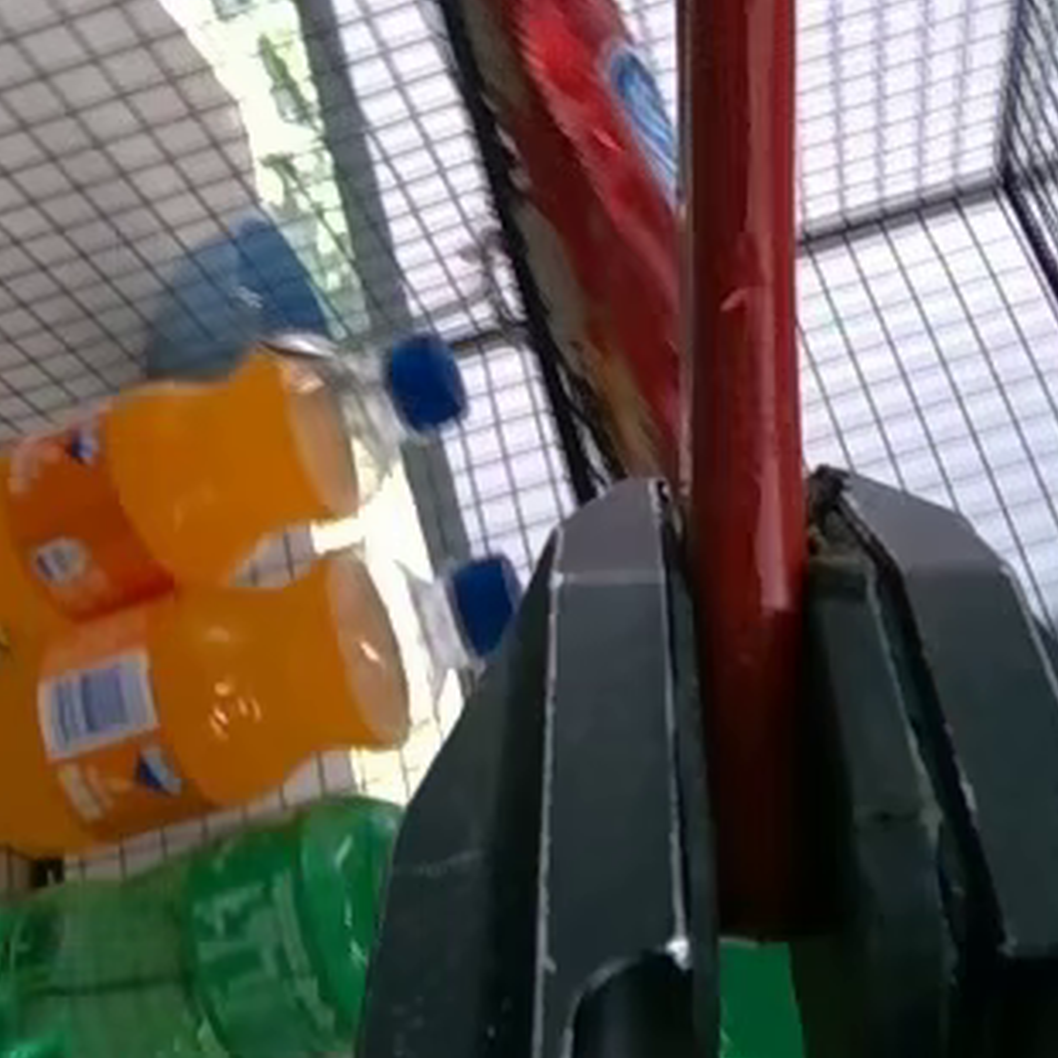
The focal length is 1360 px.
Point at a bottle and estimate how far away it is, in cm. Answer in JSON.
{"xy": [175, 704], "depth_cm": 34.6}
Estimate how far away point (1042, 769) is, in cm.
6.5
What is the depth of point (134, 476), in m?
0.37
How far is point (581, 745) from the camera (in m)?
0.07
